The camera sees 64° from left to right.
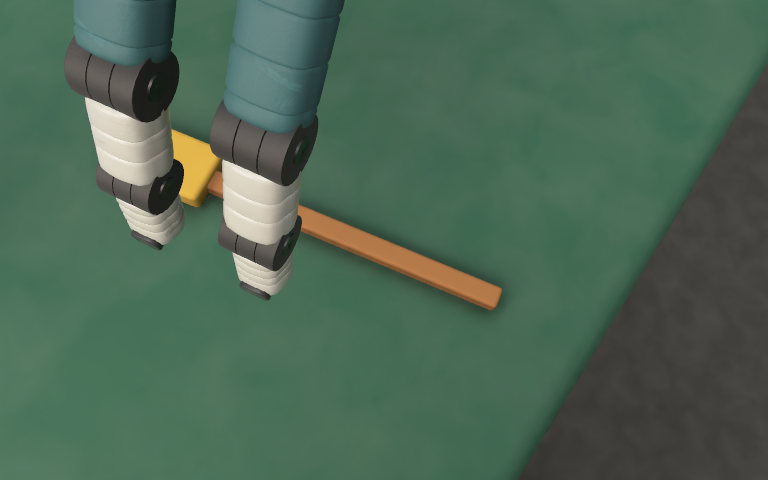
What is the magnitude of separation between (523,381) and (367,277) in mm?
97

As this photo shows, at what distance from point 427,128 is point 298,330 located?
0.461ft

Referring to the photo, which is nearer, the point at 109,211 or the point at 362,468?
the point at 362,468

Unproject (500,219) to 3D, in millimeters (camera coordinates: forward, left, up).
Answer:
(345, -65, 12)

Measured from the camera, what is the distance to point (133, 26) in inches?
4.96

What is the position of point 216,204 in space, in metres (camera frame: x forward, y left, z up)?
(0.341, 0.093, 0.020)

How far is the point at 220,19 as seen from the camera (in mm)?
385

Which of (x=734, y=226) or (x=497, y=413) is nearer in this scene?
(x=497, y=413)

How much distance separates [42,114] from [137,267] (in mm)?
114

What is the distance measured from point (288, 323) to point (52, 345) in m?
0.118

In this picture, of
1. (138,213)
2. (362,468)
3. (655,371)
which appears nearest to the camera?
(138,213)

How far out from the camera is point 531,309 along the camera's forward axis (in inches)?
12.88

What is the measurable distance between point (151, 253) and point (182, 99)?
0.097 metres

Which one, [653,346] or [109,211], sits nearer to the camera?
[109,211]

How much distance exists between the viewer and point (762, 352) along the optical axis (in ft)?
3.496

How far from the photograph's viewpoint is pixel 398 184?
0.350 meters

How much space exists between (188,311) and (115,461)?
0.255 feet

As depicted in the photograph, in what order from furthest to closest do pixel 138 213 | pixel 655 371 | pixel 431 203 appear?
pixel 655 371 → pixel 431 203 → pixel 138 213

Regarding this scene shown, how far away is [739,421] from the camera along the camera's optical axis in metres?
1.022

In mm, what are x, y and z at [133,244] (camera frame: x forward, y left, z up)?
(330, 135, -2)

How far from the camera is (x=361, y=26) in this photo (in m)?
0.388

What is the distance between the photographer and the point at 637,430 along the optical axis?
1009 millimetres

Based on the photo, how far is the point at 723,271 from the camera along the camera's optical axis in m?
1.116
